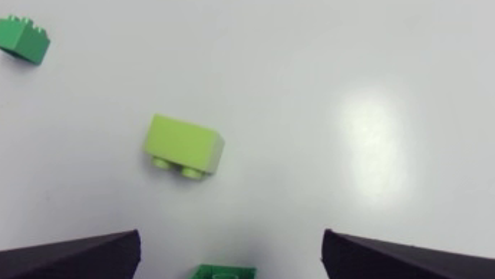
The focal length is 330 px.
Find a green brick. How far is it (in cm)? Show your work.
Location: (182, 143)
Endpoints: (178, 164), (190, 124)
Size in pixels = sqrt((190 - 178)**2 + (164 - 124)**2) = 42 px
Real size ~ 1.9 cm
Distance = focal length * real size / size in pixels = 330 * 1.9 / 42 = 14.9 cm
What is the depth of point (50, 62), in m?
0.192
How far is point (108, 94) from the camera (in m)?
0.185
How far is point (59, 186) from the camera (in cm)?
18.3
